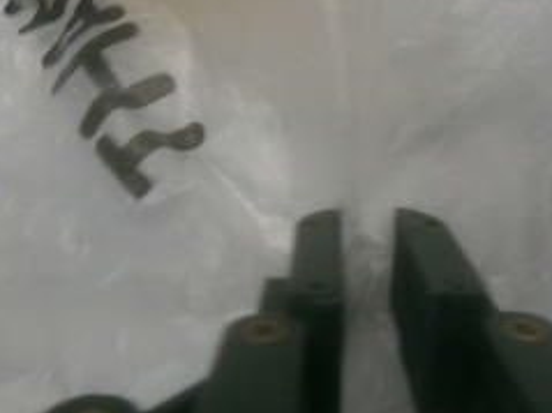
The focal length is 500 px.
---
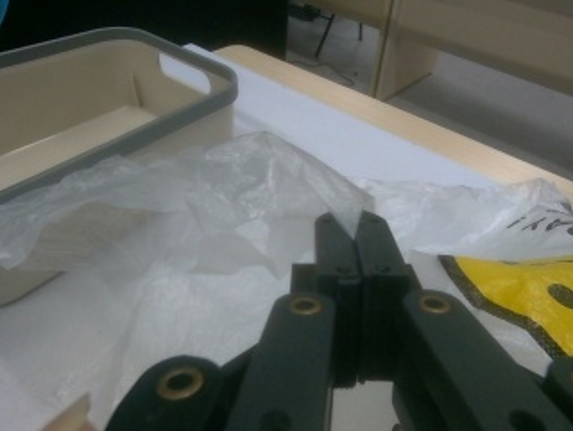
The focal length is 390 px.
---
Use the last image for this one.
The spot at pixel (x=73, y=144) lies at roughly 42 cm from the camera.
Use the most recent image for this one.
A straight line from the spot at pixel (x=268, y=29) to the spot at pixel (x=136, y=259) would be 124 cm long.
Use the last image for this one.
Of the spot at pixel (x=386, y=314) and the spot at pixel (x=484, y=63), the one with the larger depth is the spot at pixel (x=484, y=63).
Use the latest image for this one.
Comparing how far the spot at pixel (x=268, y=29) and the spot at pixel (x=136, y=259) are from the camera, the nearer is the spot at pixel (x=136, y=259).
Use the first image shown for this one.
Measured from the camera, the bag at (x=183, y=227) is 12 cm away.
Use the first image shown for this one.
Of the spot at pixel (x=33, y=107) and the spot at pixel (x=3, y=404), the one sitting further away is the spot at pixel (x=33, y=107).
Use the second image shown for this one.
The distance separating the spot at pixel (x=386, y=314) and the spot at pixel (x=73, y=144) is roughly 43 cm.
